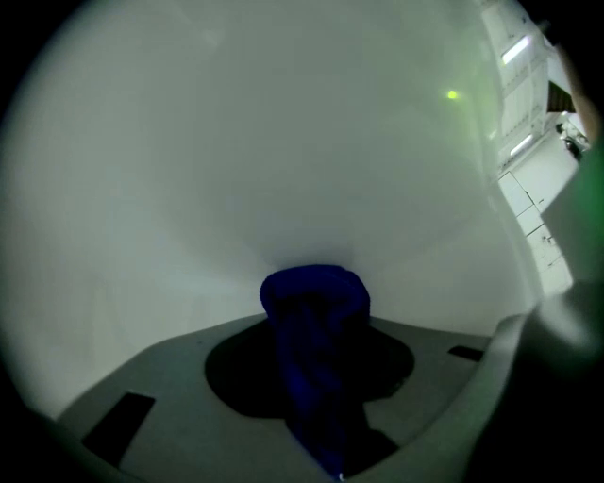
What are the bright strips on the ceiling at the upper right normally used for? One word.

Lighting

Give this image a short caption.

Dark blue fabric against a pale curved surface

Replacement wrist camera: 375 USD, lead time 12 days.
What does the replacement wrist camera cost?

The replacement wrist camera costs 375 USD.

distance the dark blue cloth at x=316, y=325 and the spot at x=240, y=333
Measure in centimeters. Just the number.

4.9

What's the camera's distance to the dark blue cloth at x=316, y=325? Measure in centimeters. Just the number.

8.8

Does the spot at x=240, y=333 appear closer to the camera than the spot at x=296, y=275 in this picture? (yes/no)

Yes

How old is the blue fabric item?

Can't tell its age from a photo.

